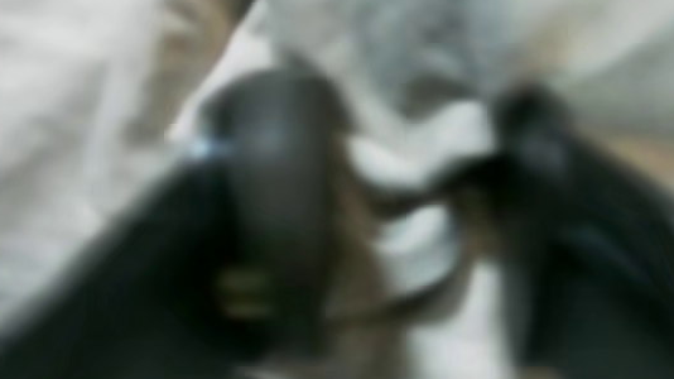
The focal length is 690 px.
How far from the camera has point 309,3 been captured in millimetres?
113

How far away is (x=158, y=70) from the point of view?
12.4 cm

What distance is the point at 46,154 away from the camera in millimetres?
145

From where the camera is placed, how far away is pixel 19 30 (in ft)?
0.477

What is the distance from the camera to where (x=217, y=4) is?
12.3 centimetres

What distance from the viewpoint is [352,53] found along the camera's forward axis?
0.362ft

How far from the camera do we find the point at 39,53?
0.143m

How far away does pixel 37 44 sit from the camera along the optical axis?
14.4 centimetres
